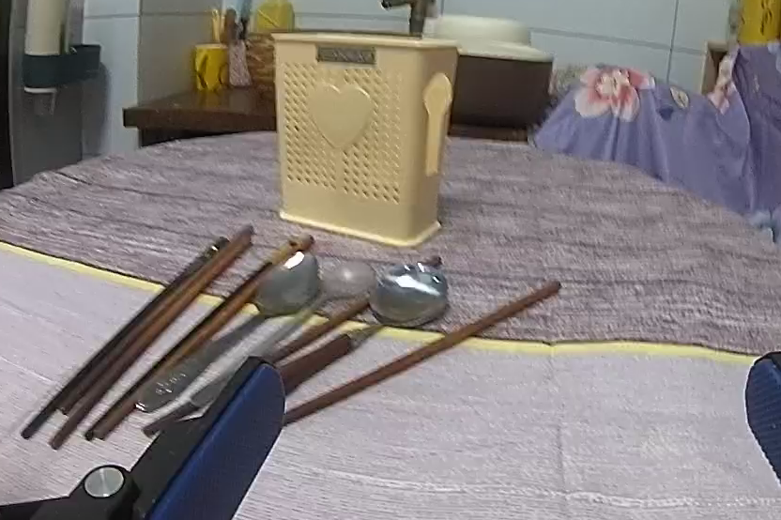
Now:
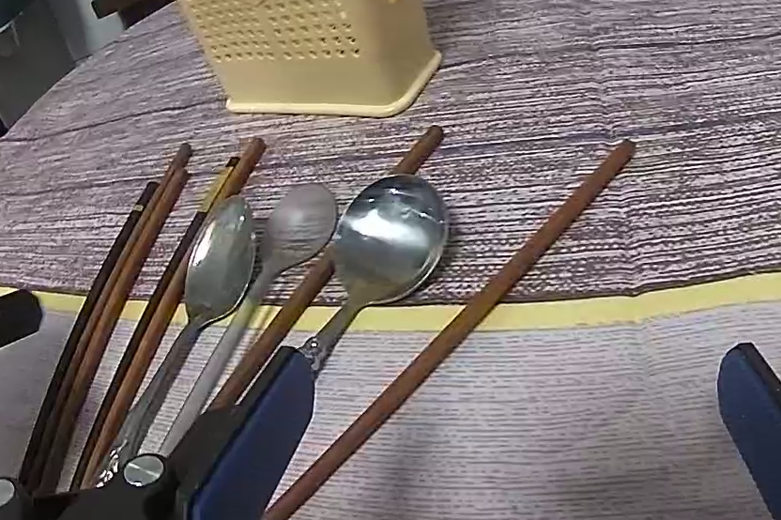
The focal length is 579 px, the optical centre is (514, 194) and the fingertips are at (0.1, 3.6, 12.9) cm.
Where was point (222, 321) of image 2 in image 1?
[285, 317]
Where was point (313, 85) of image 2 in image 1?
[355, 216]
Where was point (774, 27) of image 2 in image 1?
[664, 245]
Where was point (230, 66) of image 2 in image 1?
[297, 186]
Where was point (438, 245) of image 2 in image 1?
[441, 299]
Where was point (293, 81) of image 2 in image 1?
[341, 209]
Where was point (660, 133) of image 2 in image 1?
[577, 283]
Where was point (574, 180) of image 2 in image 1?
[522, 294]
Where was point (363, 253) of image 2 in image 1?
[396, 295]
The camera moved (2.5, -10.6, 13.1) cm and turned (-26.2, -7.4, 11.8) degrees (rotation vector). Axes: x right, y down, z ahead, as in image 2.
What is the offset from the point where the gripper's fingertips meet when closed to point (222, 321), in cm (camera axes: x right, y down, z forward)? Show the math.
Same point in image 1: (285, 317)
Lens distortion: large, but it mostly cancels out here
Without the rotation = (285, 317) rotated by (26.2, 7.4, -11.8) degrees = (371, 85)
Parallax in y = 85 - 321 = -236 px
Pixels from centre = 85 - 194 = -109 px
Depth = (focal length × move down - pixels from centre × move ahead) / parallax = (579 × (-10.6) - (-109) × 13.1) / (-236) = (-6137.4 - (-1427.9)) / (-236) = -4709.5 / (-236) = 20.0 cm
Right of the camera ≈ -11.3 cm
Down from the camera ≈ 4.9 cm
Offset = (right, down, depth) - fingertips = (-11.3, 4.9, 20.0) - (0.1, 3.6, 12.9) = (-11.4, 1.3, 7.1) cm
Between the fingers? no
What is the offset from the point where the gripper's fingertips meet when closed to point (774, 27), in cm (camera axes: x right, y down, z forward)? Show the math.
Same point in image 1: (664, 245)
Lens distortion: too large to triangulate
Depth ≈ 29.3 cm
Right of the camera ≈ 14.6 cm
Down from the camera ≈ -9.4 cm
Offset = (right, down, depth) - fingertips = (14.6, -9.4, 29.3) - (0.1, 3.6, 12.9) = (14.5, -13.0, 16.4) cm
Between the fingers? no
